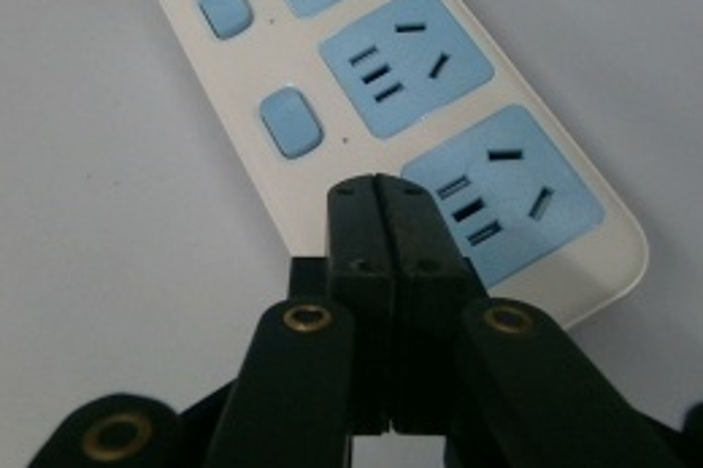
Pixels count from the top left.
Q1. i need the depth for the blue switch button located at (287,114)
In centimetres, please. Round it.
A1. 15 centimetres

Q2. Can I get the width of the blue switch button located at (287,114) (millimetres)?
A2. 11 millimetres

